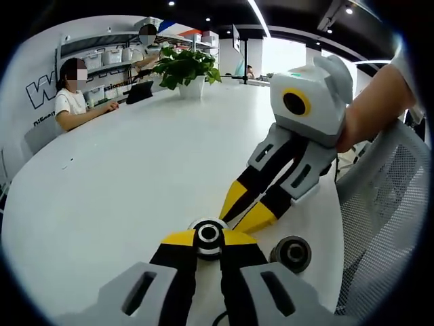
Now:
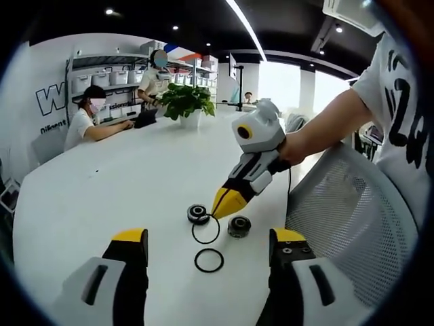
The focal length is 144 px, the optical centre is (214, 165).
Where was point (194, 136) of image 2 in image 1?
[197, 106]
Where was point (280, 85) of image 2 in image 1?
[285, 62]
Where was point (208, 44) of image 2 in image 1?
[208, 19]
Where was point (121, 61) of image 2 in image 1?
[114, 41]
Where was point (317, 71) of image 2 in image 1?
[323, 50]
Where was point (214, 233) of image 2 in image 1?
hidden
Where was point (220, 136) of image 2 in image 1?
[229, 106]
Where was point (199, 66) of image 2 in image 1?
[198, 41]
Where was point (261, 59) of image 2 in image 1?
[264, 35]
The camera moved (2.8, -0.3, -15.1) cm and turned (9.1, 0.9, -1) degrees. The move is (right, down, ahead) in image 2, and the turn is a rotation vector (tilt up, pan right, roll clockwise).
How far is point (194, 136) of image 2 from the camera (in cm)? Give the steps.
Same point in image 1: (197, 106)
Lens distortion: small
With the camera's turn undone = (197, 106) rotated by (-9.1, -0.9, 1) degrees = (196, 131)
Shift in y = 131 - 136 = -5 px, too small to triangulate
Depth by eye ≈ 75.3 cm
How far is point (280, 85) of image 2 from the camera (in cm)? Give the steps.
Same point in image 1: (285, 62)
Lens distortion: too large to triangulate
Depth by eye ≈ 414.0 cm
